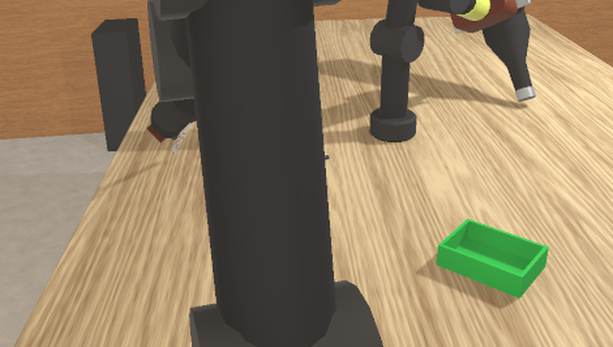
The picture puts point (329,24) at a depth of 1680 mm.
The picture puts point (118,124) at a depth of 2815 mm.
The picture puts the tray at pixel (494,252) at a depth of 739 mm.
The picture puts the bottle at pixel (511,30) at a depth of 1111 mm.
